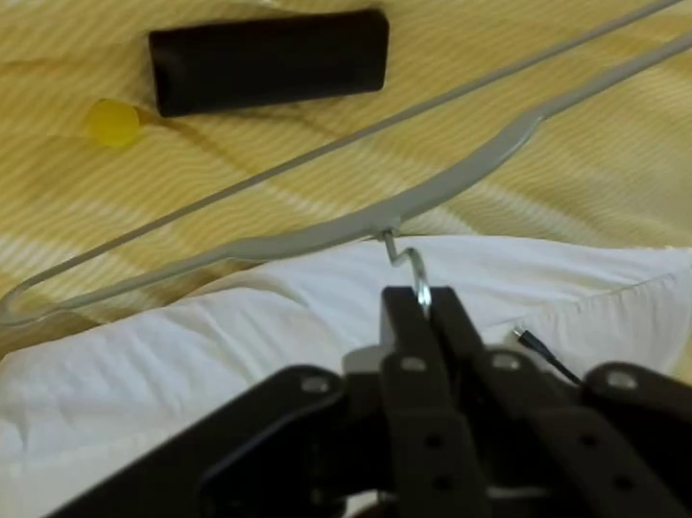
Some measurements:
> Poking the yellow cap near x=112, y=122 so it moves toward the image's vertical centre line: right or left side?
left
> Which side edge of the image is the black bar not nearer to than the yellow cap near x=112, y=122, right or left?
left
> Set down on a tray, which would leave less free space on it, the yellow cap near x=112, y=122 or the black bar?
the black bar
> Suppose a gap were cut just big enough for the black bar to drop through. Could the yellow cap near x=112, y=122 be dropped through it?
yes
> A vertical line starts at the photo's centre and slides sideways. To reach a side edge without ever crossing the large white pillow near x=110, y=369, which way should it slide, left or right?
right
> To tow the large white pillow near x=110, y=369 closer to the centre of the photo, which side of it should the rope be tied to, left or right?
right
